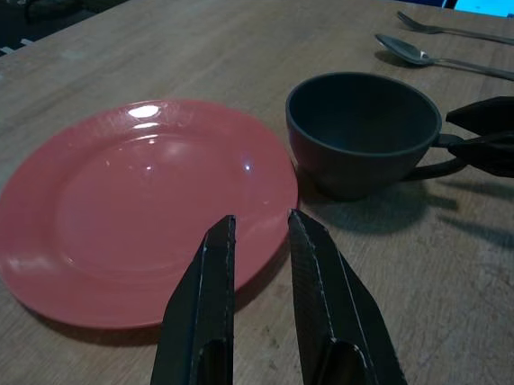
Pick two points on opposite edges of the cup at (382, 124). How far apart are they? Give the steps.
True size ~ 9.9 cm
Edge pixels: (293, 150), (437, 109)
Size in the image = sqrt((437 - 293)**2 + (150 - 109)**2) = 150 px
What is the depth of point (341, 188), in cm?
25.3
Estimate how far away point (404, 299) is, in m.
0.217
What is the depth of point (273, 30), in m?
0.513
